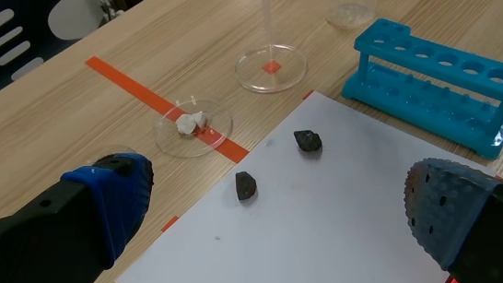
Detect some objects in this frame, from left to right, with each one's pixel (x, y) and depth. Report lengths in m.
clear petri dish: [100, 152]; 0.421 m
white chunk: [186, 123]; 0.412 m
white chunk: [200, 118]; 0.414 m
clear petri dish: [218, 127]; 0.416 m
black rock: [246, 187]; 0.342 m
clear petri dish: [275, 67]; 0.468 m
black rock: [309, 141]; 0.365 m

